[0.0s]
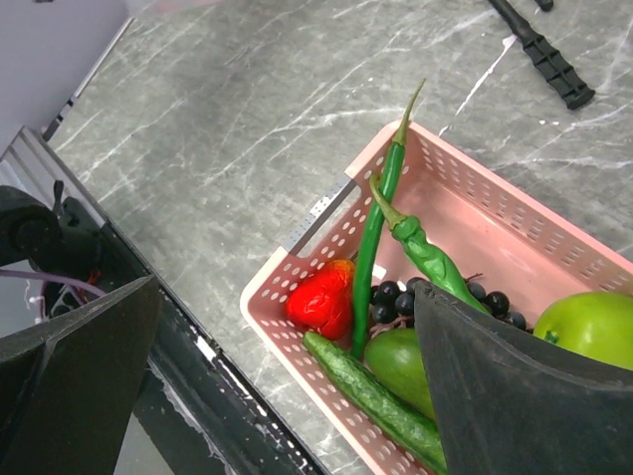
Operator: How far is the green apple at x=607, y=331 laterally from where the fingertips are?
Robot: right 19.2 centimetres
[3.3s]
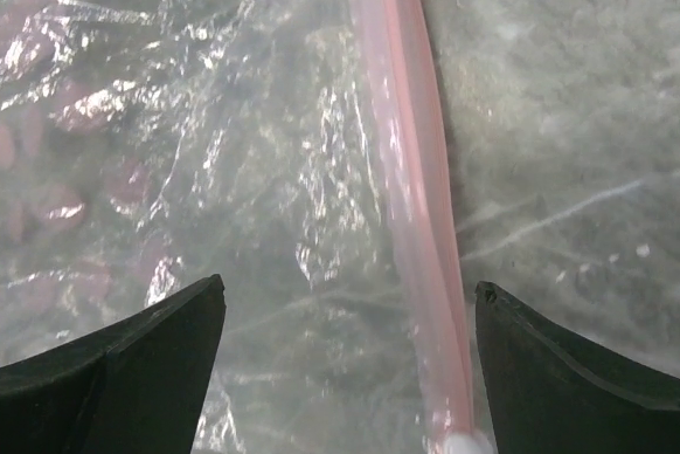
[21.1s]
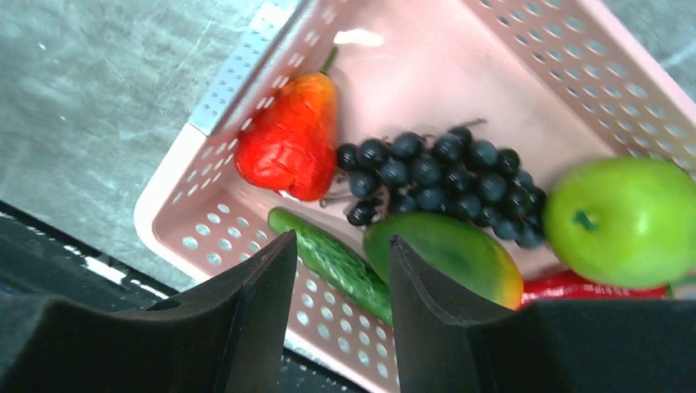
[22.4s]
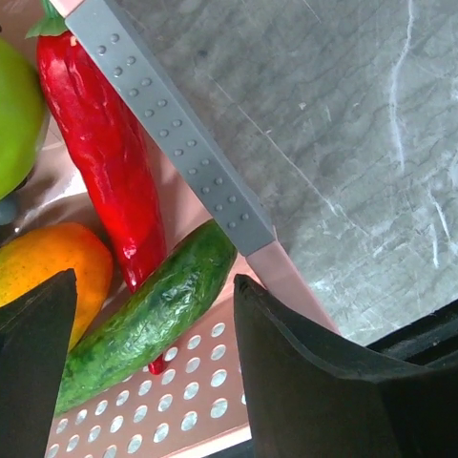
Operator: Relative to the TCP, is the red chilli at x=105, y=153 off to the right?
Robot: no
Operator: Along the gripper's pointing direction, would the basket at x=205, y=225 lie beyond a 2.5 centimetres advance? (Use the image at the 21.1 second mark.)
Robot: yes
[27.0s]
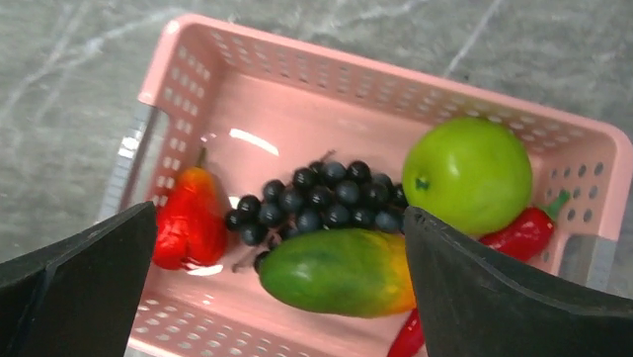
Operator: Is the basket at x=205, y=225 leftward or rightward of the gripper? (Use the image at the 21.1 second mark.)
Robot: left
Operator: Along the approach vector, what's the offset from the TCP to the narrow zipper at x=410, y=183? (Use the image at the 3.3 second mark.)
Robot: 6.1 centimetres
